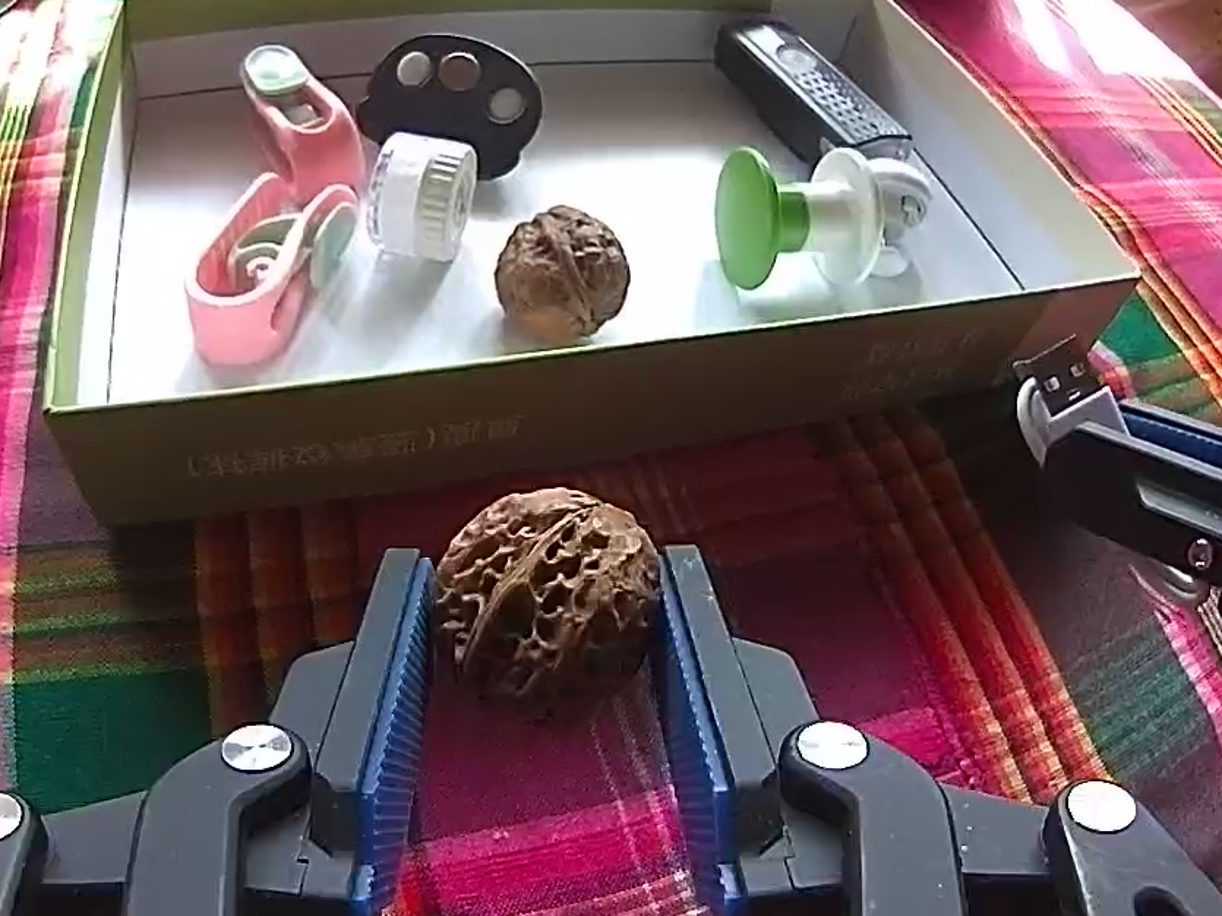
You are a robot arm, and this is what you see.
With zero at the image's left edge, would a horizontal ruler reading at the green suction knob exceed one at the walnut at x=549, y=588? yes
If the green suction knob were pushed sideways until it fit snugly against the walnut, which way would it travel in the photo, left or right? left
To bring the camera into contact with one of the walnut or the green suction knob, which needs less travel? the walnut
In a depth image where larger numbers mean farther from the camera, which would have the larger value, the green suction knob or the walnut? the green suction knob
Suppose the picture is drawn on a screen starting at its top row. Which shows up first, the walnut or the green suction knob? the green suction knob
